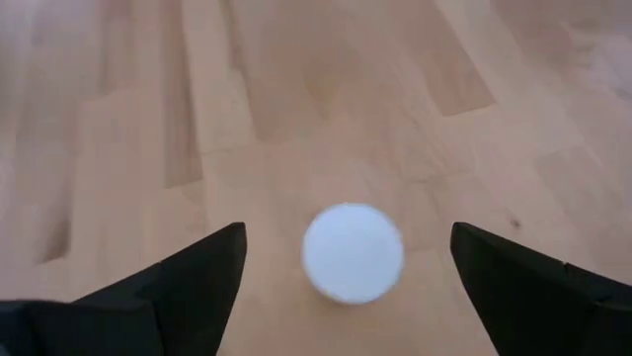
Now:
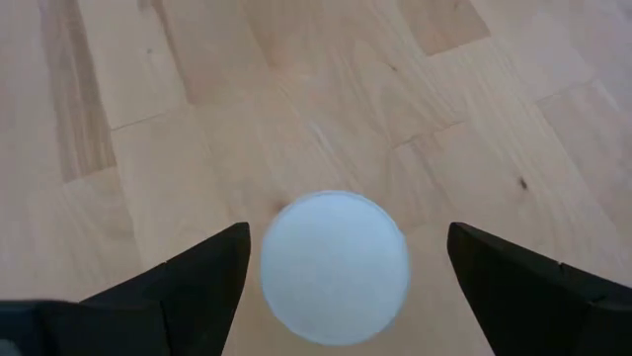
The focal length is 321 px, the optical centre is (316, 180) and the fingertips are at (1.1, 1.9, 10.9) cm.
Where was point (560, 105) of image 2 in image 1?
[552, 163]
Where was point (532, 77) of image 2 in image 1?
[530, 139]
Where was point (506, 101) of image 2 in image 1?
[506, 157]
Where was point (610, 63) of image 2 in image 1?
[600, 133]
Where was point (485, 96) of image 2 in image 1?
[488, 151]
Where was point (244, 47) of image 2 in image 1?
[302, 102]
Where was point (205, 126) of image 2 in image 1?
[269, 157]
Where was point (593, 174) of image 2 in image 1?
[580, 221]
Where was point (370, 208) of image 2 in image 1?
[381, 218]
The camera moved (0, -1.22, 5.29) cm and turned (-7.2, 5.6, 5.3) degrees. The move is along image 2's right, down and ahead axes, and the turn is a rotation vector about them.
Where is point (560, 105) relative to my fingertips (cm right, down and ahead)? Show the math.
In image 1: (552, 163)
Lens distortion: small
With the camera's turn undone = (552, 163) rotated by (7.2, -5.6, -5.3) degrees = (506, 105)
Parallax in x = 506 - 560 = -54 px
Pixels from centre = 506 - 316 = 190 px
Depth = (focal length · move right - pixels from centre · move ahead) / parallax = (321 · 0 - 190 · 5.29) / (-54) = (0 - 1005.1) / (-54) = -1005.1 / (-54) = 18.6 cm
Right of the camera ≈ 14.3 cm
Down from the camera ≈ -4.4 cm
Offset = (right, down, depth) - fingertips = (14.3, -4.4, 18.6) - (1.1, 1.9, 10.9) = (13.2, -6.3, 7.7) cm
Between the fingers? no
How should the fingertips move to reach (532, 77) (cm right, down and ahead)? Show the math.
In image 1: (530, 139)
Lens distortion: small
With the camera's turn undone = (530, 139) rotated by (7.2, -5.6, -5.3) degrees = (486, 83)
Parallax in x = 486 - 532 = -46 px
Pixels from centre = 486 - 316 = 170 px
Depth = (focal length · move right - pixels from centre · move ahead) / parallax = (321 · 0 - 170 · 5.29) / (-46) = (0 - 899.3) / (-46) = -899.3 / (-46) = 19.6 cm
Right of the camera ≈ 13.4 cm
Down from the camera ≈ -6.3 cm
Offset = (right, down, depth) - fingertips = (13.4, -6.3, 19.6) - (1.1, 1.9, 10.9) = (12.3, -8.2, 8.7) cm
Between the fingers? no
